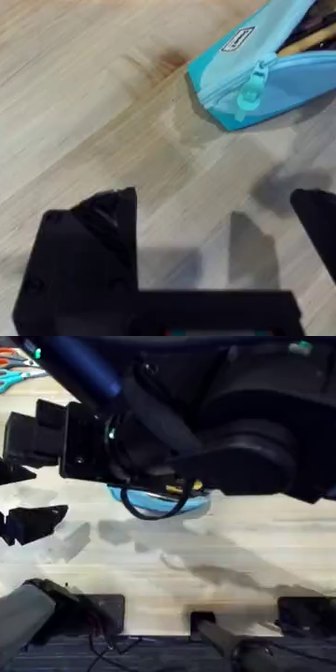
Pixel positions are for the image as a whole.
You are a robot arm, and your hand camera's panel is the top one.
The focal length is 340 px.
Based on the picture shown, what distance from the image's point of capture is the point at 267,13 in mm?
309

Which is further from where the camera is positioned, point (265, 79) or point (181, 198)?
point (181, 198)

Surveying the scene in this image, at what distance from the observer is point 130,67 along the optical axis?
0.34 metres

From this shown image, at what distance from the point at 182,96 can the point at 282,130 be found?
10.4 centimetres

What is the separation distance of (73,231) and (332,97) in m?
0.32

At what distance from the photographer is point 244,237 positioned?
31.0cm

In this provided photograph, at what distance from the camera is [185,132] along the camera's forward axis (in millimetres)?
328

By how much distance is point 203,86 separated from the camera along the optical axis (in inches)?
11.86

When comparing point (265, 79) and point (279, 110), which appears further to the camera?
point (279, 110)

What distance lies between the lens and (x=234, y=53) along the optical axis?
0.977ft

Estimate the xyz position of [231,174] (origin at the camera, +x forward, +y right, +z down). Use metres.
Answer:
(0.324, 0.058, 0.006)

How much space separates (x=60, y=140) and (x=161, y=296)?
226 mm

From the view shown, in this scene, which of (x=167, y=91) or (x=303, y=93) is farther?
(x=167, y=91)

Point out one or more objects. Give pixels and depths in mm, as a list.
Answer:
- bag [290,64]: 258 mm

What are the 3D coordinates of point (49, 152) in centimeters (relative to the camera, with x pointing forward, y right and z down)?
(29.9, -10.7, -1.4)

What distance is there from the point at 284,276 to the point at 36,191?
0.753ft

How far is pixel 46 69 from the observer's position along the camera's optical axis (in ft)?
1.05

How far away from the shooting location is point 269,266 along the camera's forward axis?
0.31m
